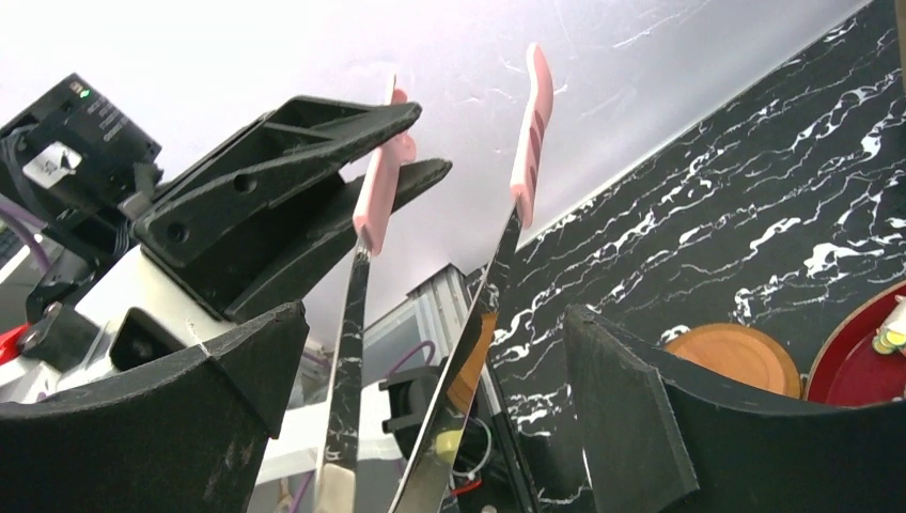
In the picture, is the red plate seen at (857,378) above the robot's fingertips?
No.
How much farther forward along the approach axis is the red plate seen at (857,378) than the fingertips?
Along the tool axis, the red plate seen at (857,378) sits beyond the tool tip by 7.4 centimeters.
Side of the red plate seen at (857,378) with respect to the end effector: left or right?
Relative to my fingers, the red plate seen at (857,378) is on my right.
